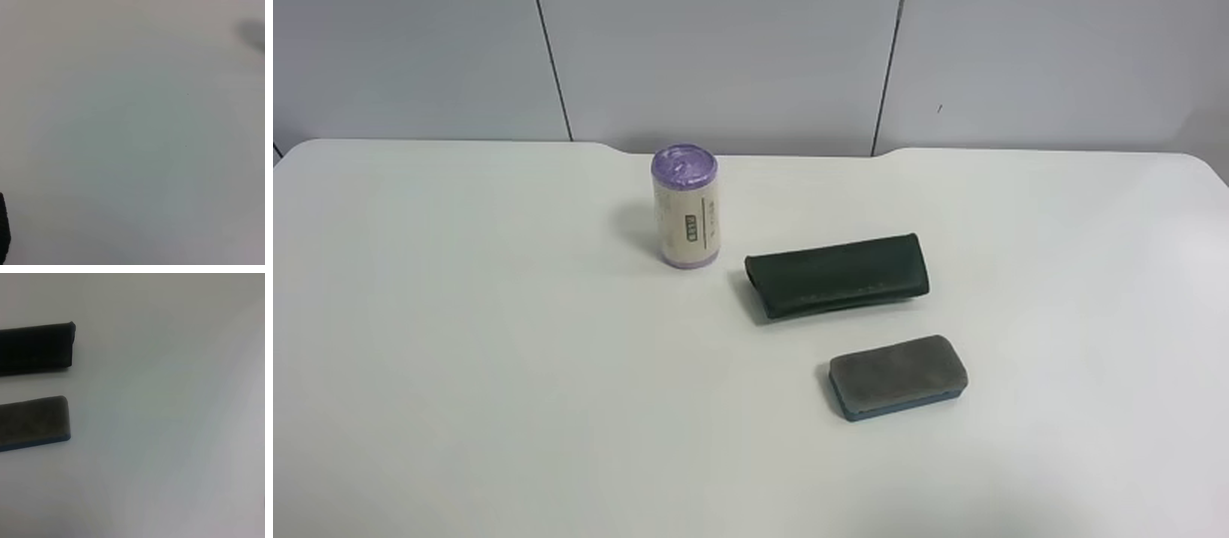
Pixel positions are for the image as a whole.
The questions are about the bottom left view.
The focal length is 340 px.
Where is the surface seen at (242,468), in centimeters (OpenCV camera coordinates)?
(13.2, 7.5, 40.1)

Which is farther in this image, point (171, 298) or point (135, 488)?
point (171, 298)

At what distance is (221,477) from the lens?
0.39 m

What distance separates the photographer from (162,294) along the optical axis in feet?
1.90

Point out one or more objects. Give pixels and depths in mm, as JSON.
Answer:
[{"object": "eraser", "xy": [22, 424], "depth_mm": 418}, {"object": "case", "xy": [22, 348], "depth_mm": 477}]

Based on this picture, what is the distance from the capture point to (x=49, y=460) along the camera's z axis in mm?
405

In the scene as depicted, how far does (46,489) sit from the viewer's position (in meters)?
0.39

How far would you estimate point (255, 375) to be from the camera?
48.2 cm

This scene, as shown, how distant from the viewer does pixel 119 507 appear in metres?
0.38

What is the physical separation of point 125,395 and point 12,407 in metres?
0.14

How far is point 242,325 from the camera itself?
0.54m

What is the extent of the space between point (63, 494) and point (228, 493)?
187 millimetres

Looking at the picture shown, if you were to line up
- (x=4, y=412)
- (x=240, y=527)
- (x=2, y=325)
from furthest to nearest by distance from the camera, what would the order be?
(x=2, y=325) > (x=4, y=412) > (x=240, y=527)

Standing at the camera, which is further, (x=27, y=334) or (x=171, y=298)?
(x=171, y=298)

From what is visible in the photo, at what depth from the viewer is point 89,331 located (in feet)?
1.72

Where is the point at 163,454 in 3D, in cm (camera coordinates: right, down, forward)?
(3.7, 5.9, 41.1)

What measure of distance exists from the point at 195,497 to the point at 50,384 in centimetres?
24.1

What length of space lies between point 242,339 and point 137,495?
29.7cm
